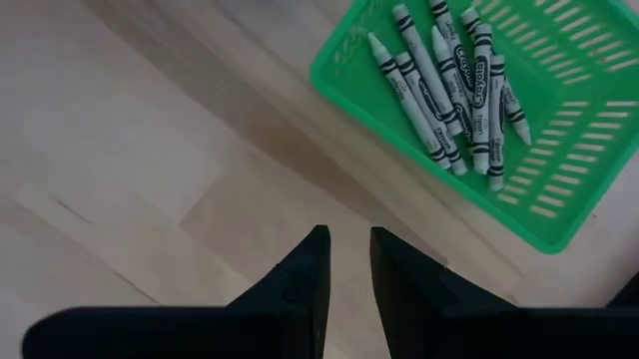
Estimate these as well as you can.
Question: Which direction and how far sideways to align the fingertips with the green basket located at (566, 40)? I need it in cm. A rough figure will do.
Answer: right by 12 centimetres

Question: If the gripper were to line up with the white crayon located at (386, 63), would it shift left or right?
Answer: right

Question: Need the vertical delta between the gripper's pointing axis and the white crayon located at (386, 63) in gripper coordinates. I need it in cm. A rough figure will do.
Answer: up by 5 centimetres

